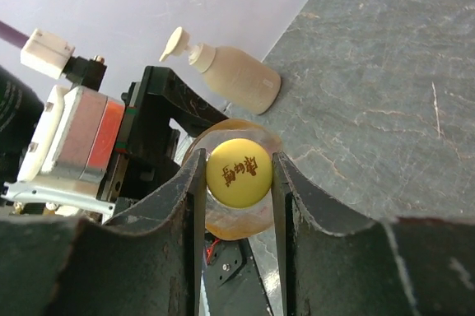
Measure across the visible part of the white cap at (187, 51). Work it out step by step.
Physical span ≈ 7.6 cm
Endpoints: (167, 42), (211, 63)
Apparent span = sqrt((211 - 167)^2 + (63 - 42)^2) = 49 px
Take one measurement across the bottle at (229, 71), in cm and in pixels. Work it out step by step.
Physical span ≈ 20.4 cm
Endpoints: (170, 37), (274, 98)
Apparent span = sqrt((274 - 170)^2 + (98 - 37)^2) = 121 px
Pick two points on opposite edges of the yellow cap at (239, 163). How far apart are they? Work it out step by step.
Physical span ≈ 2.9 cm
Endpoints: (239, 138), (239, 207)
Apparent span = 207 - 138 = 69 px
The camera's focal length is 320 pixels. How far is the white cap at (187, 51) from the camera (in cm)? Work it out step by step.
Distance = focal length * physical span / apparent span = 320 * 7.6 / 49 = 49.6 cm
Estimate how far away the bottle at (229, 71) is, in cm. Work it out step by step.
Distance = focal length * physical span / apparent span = 320 * 20.4 / 121 = 54.0 cm
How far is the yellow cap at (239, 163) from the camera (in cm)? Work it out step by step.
Distance = focal length * physical span / apparent span = 320 * 2.9 / 69 = 13.4 cm
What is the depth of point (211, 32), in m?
0.696
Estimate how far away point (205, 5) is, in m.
0.661
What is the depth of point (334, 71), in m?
0.493
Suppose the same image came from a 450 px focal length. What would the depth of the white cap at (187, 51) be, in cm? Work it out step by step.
Distance = focal length * physical span / apparent span = 450 * 7.6 / 49 = 69.8 cm
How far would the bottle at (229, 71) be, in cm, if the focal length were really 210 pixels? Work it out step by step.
Distance = focal length * physical span / apparent span = 210 * 20.4 / 121 = 35.4 cm
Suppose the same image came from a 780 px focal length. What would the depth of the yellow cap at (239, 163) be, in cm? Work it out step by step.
Distance = focal length * physical span / apparent span = 780 * 2.9 / 69 = 32.8 cm
